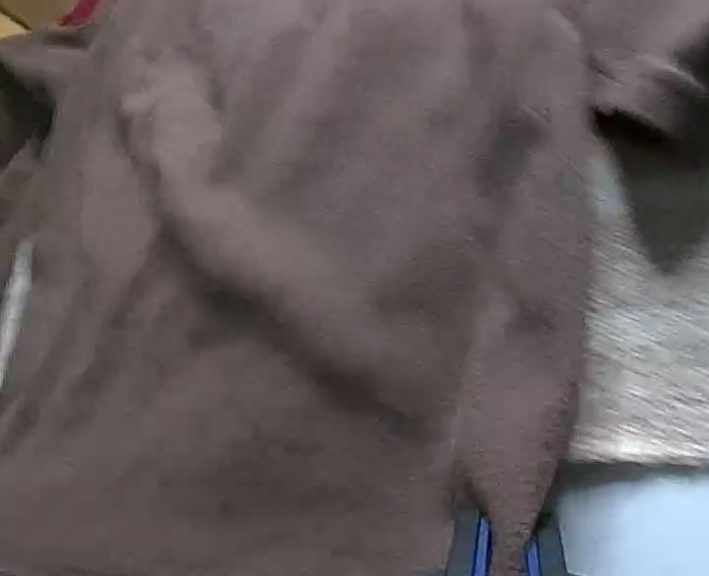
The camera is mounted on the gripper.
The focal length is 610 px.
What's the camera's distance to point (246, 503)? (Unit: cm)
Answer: 20.0 centimeters.
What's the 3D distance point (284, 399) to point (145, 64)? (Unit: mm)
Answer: 280 millimeters.
